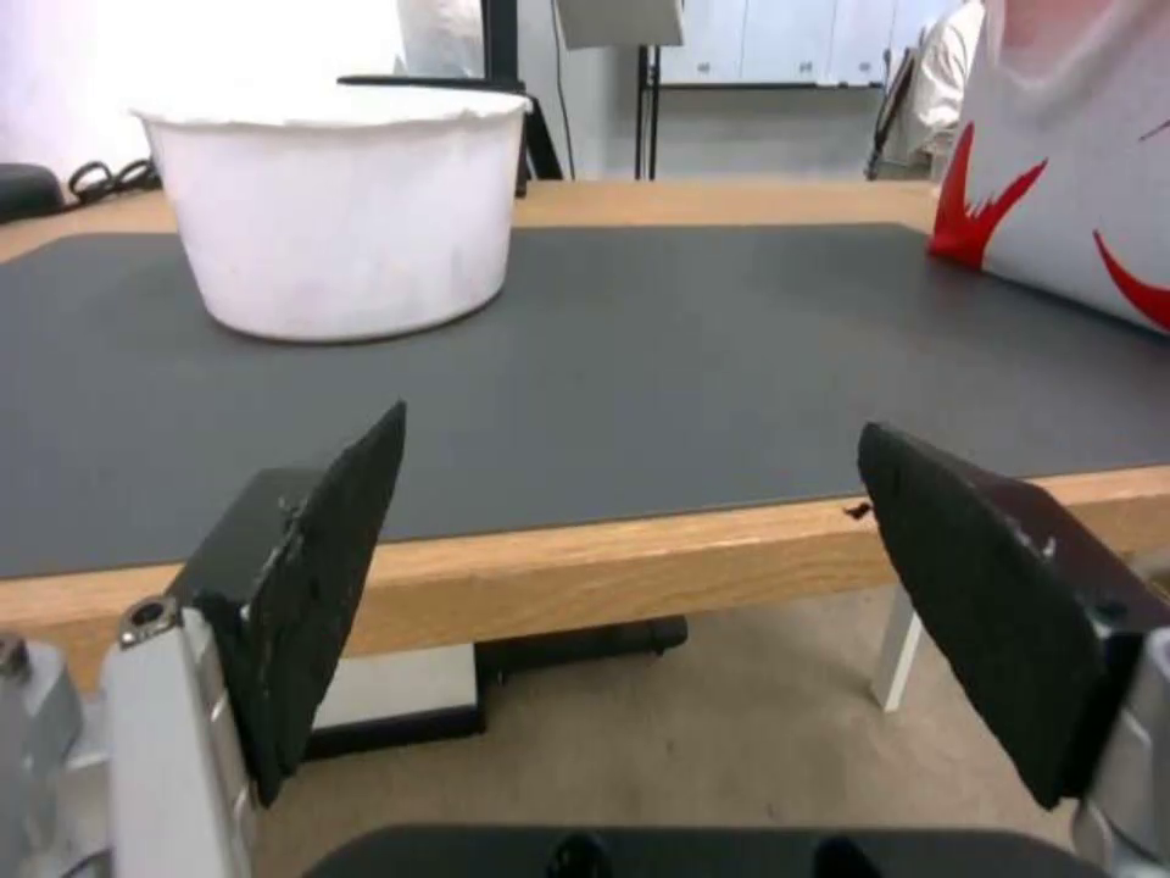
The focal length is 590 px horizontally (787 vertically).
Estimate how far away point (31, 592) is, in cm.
19.1
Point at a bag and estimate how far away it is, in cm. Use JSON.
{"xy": [1054, 199], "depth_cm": 40.9}
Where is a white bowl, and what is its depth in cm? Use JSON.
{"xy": [343, 211], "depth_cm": 30.4}
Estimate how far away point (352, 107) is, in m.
0.45
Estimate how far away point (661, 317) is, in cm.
39.0
